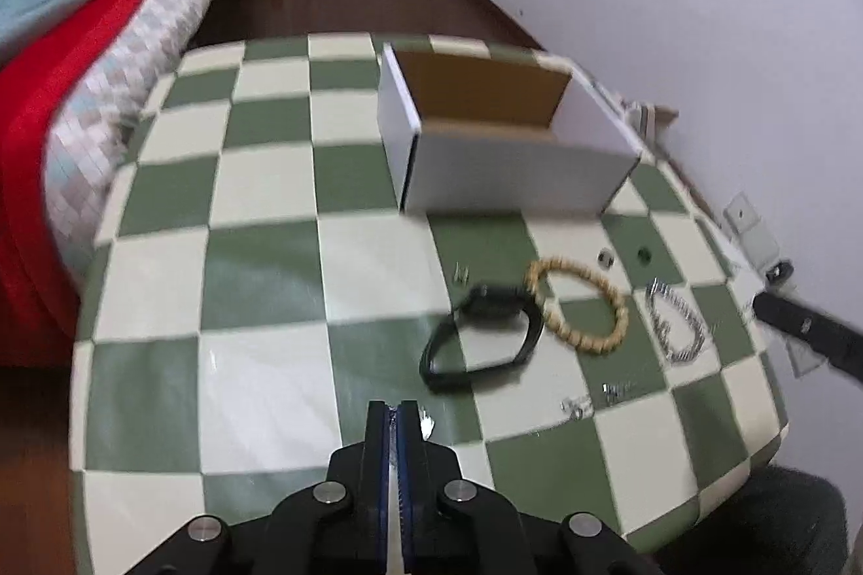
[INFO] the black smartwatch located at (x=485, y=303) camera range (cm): 21.6
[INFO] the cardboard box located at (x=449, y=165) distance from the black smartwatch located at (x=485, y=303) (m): 0.087
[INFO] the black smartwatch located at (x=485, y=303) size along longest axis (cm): 7.4
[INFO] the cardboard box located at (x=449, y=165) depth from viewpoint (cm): 23.2
